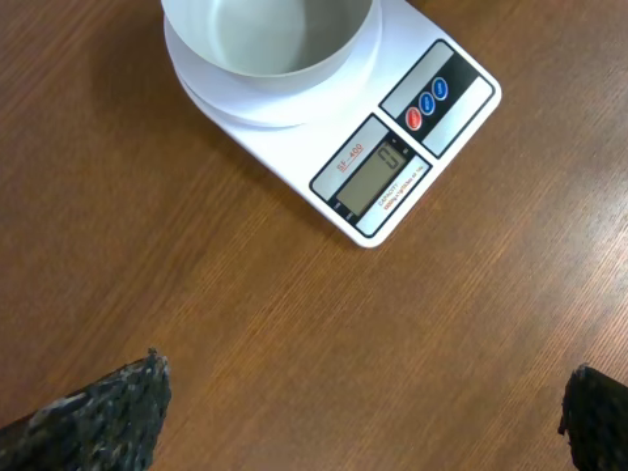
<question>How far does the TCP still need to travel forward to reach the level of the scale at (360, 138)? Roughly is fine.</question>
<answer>22 centimeters along the approach axis.</answer>
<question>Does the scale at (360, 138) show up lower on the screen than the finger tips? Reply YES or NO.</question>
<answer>NO.</answer>
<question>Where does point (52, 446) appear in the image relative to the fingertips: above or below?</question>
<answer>Point (52, 446) appears below the fingertips in the image.</answer>
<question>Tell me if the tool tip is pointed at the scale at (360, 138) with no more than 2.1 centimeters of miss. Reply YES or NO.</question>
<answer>YES</answer>
